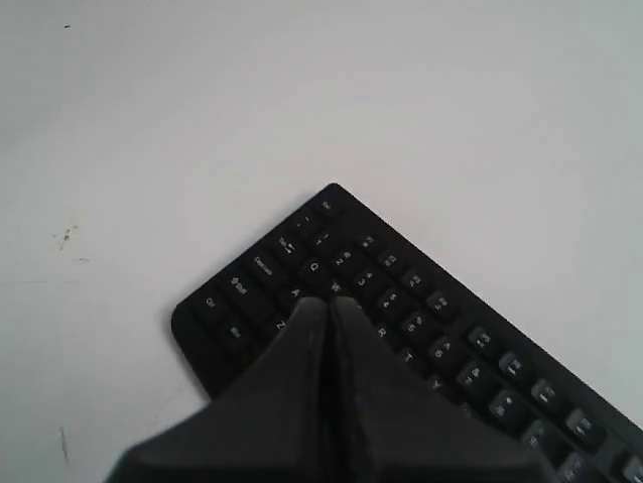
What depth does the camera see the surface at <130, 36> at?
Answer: 48.1 centimeters
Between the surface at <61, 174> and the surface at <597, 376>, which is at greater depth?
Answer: The surface at <61, 174>
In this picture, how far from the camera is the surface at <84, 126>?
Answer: 41.5 centimeters
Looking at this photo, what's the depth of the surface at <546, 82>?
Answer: 40.6 centimeters
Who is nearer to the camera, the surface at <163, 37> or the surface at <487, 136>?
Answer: The surface at <487, 136>
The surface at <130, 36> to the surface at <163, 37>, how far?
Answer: 3.4 centimeters
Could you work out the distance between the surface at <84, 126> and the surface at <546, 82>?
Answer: 38.5 centimeters
